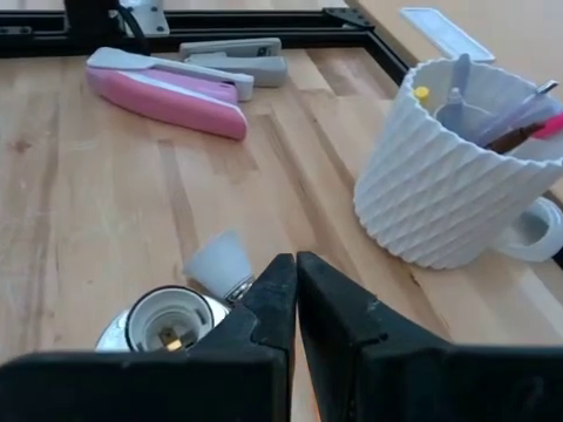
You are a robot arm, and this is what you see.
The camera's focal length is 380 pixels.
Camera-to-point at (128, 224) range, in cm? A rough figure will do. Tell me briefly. 29 centimetres, roughly.
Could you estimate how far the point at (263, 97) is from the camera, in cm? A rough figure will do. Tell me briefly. Roughly 43 centimetres from the viewpoint.
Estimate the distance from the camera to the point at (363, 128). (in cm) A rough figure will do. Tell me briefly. Estimated at 42 centimetres.
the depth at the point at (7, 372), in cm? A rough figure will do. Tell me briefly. It's roughly 3 centimetres from the lens.
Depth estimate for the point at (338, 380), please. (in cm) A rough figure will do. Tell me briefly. I'd estimate 7 centimetres.
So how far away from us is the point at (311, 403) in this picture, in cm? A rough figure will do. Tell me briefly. 23 centimetres or so.
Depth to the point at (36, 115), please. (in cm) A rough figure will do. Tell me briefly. Somewhere near 35 centimetres.
